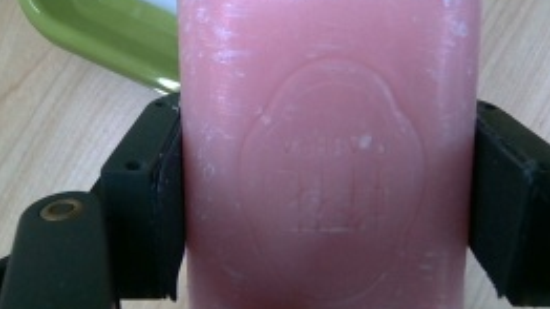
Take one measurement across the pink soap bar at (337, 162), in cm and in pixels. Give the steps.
Actual span ≈ 4.6 cm
Edge pixels: (185, 162), (471, 162)
Span in the image = 471 - 185 = 286 px
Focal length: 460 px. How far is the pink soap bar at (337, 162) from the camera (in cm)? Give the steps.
Distance from the camera = focal length × actual span / span in the image = 460 × 4.6 / 286 = 7.4 cm
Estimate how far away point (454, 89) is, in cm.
7.0
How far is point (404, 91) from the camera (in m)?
0.069
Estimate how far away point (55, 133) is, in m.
0.188
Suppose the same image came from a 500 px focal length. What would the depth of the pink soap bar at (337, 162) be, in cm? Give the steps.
Distance from the camera = focal length × actual span / span in the image = 500 × 4.6 / 286 = 8.0 cm
